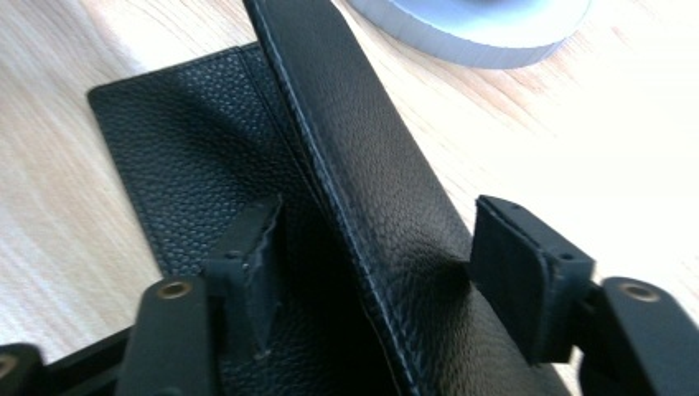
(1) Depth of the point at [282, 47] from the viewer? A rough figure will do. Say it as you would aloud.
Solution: seven centimetres
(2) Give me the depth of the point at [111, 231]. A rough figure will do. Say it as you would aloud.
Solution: twelve centimetres
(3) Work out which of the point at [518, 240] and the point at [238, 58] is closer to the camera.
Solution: the point at [518, 240]
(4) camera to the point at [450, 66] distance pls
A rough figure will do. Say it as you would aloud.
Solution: eighteen centimetres
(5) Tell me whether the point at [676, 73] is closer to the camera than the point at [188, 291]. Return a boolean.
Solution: false
